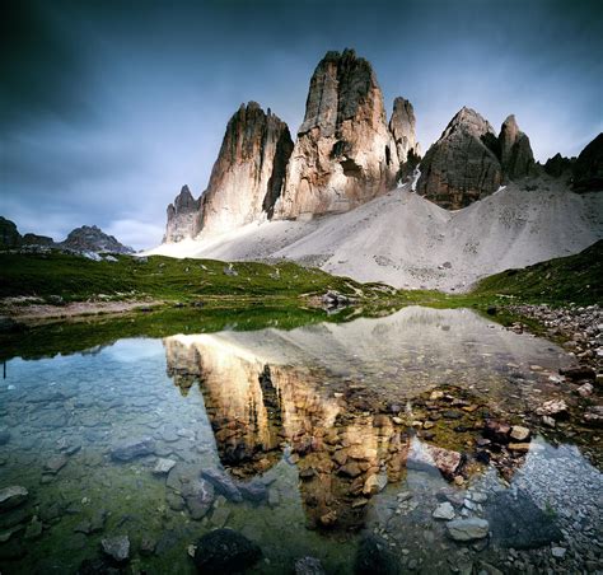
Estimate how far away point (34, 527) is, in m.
4.95
